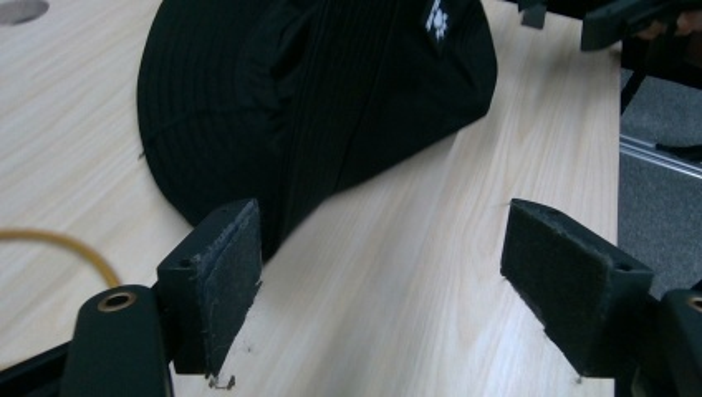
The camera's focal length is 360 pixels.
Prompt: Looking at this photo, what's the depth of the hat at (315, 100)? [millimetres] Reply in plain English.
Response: The hat at (315, 100) appears at a camera distance of 148 millimetres.

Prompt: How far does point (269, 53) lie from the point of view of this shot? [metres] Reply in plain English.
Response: Relative to the camera, point (269, 53) sits at a depth of 0.274 metres.

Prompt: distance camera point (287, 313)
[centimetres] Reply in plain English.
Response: Point (287, 313) has a depth from the camera of 17.9 centimetres.

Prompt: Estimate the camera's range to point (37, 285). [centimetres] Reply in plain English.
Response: The estimated depth of point (37, 285) from the camera is 17.9 centimetres.

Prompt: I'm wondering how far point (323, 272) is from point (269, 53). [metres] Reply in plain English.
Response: The segment joining point (269, 53) and point (323, 272) has a length of 0.178 metres.

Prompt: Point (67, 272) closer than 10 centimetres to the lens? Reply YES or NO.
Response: NO

